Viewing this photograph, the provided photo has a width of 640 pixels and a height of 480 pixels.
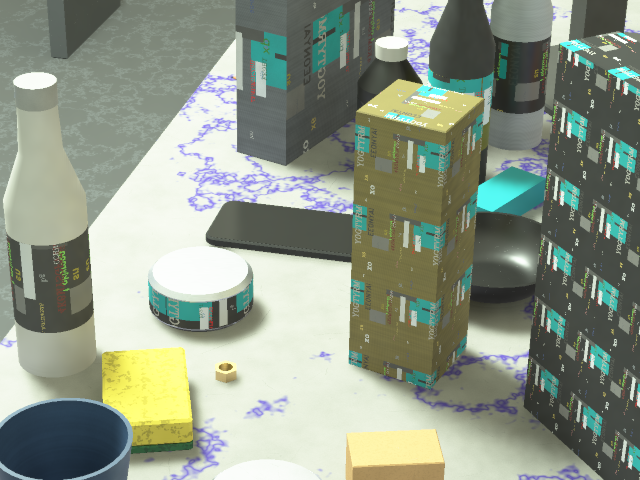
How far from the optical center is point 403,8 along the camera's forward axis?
1.858m

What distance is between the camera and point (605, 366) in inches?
40.36

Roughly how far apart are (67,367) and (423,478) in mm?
303

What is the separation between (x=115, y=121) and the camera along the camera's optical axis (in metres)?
3.343

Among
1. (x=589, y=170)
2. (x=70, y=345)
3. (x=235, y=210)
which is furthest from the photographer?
(x=235, y=210)

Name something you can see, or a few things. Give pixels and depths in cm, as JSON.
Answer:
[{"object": "bottle", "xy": [47, 240], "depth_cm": 110.0}, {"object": "box", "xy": [413, 230], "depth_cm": 109.4}]

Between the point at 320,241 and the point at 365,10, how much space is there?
12.20 inches

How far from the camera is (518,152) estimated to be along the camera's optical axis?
151.2cm

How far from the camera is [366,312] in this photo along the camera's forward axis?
1.148 metres

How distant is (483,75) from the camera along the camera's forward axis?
1382 millimetres

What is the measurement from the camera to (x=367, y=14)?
1538mm

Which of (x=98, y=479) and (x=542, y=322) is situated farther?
(x=542, y=322)

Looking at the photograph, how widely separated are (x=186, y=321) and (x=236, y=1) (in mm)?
361

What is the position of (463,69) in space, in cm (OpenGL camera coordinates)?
(12.9, 15.3, -137.2)

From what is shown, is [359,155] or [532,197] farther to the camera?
[532,197]

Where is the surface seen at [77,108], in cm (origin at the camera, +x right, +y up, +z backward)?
(-54.1, 29.3, -340.0)

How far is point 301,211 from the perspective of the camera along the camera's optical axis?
137.9cm

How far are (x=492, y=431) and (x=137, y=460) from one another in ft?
0.840
